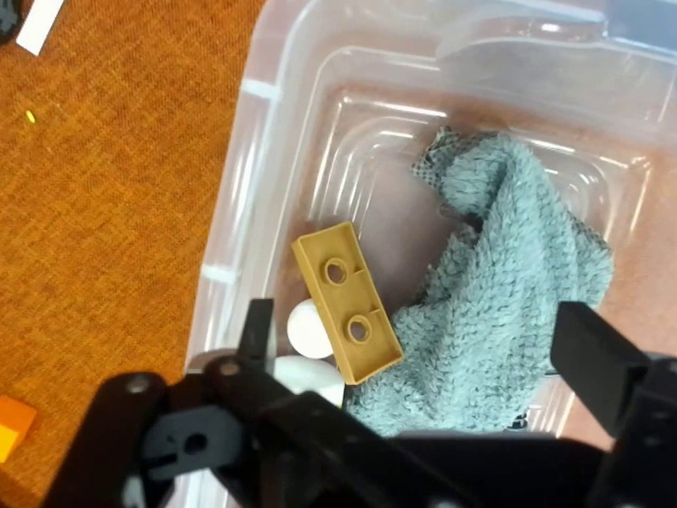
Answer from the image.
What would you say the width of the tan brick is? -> about 1.5 in
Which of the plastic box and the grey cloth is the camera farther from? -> the grey cloth
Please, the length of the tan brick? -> about 3.5 in
